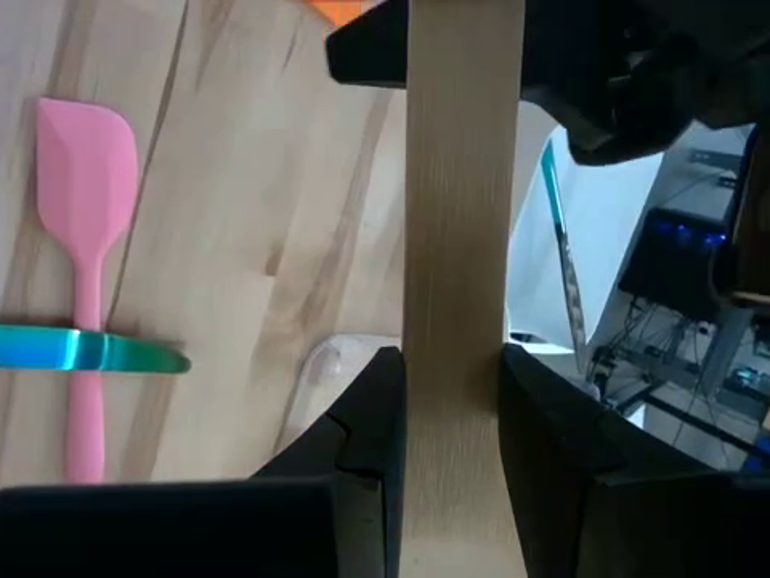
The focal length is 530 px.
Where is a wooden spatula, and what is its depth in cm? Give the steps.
Pixel: (461, 241)
Edge pixels: (405, 288), (504, 288)
Apparent size = 504 - 405 = 99 px
Physical size: about 1.9 cm
Depth = focal length * physical size / apparent size = 530 * 1.9 / 99 = 10.2 cm
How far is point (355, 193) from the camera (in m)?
0.338
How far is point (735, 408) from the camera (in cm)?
264.0
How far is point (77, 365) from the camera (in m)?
0.247
